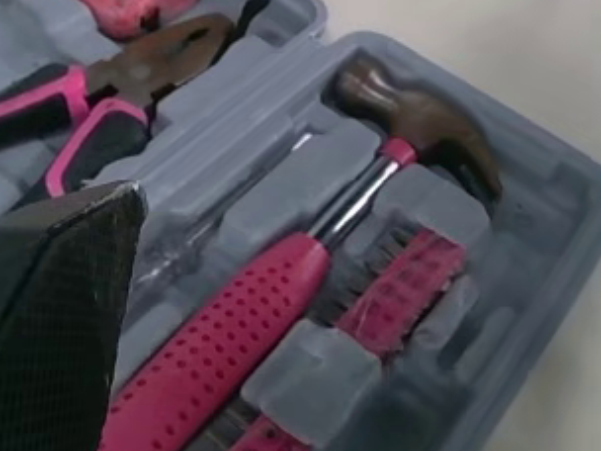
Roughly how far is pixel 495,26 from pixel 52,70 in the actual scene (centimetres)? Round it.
18
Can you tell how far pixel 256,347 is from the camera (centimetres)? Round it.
21
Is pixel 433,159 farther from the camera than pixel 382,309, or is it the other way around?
pixel 433,159
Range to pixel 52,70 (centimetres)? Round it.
26
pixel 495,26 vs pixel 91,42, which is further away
pixel 495,26
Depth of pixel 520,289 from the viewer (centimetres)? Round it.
24
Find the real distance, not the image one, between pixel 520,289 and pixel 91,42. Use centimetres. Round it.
17
